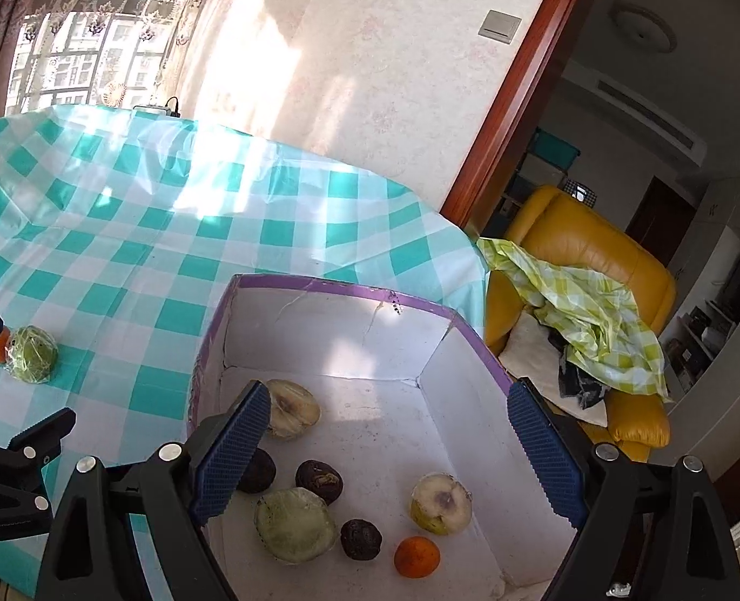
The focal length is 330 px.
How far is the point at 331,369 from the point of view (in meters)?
0.372

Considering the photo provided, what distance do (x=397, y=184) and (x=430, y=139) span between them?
9.42 inches

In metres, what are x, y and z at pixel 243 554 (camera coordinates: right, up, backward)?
(-0.099, -0.192, -0.184)

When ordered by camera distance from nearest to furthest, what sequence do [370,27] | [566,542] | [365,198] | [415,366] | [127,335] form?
1. [566,542]
2. [127,335]
3. [415,366]
4. [365,198]
5. [370,27]

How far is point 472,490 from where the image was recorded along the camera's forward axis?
0.956ft

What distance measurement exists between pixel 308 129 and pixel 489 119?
58.1 cm

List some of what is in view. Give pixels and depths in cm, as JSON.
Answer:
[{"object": "desk", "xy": [118, 240], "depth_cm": 41.0}, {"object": "purple box", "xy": [334, 289], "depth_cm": 32.2}]

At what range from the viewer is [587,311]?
3.016 ft

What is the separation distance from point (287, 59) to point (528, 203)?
1161 mm

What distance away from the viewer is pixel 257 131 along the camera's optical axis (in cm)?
107.2

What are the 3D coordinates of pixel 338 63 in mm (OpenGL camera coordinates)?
(-107, 727, -837)

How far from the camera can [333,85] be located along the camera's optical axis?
34.23 inches

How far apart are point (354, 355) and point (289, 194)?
14.31 inches

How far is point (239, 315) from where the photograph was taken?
293 mm

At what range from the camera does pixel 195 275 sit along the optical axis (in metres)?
0.427

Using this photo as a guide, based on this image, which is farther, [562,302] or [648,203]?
[648,203]

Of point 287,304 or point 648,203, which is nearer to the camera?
point 287,304

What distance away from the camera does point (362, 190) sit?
619 millimetres
